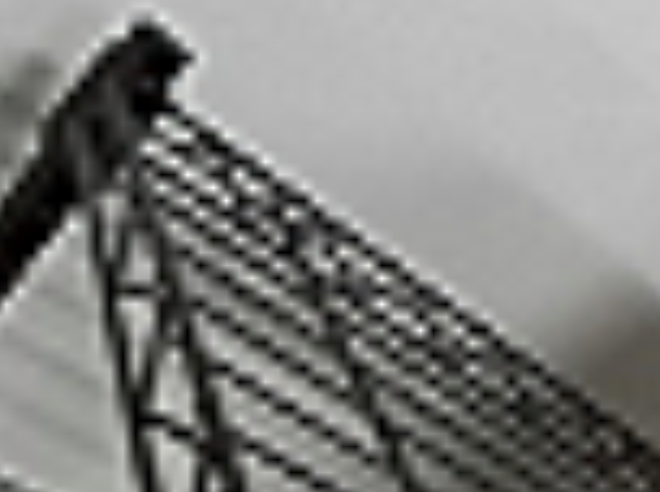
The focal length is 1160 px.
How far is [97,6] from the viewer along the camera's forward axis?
48.4 centimetres

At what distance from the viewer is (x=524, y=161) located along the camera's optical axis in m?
0.589

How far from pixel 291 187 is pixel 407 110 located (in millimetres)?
70

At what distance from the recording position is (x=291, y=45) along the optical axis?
1.717 ft

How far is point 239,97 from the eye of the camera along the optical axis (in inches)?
20.78

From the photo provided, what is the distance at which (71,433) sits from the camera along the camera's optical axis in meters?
0.589

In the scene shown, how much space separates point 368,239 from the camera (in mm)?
577

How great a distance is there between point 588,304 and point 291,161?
192mm

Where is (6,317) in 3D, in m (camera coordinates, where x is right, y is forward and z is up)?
(-0.154, 0.541, -0.033)

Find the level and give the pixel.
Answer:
(407,472)

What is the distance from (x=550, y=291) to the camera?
0.631 meters

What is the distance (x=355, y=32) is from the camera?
53.0 centimetres

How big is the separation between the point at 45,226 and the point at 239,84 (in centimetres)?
12.3

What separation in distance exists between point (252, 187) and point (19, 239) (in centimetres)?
12.9

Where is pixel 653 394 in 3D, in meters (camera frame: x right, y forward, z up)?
(0.176, 0.683, -0.085)
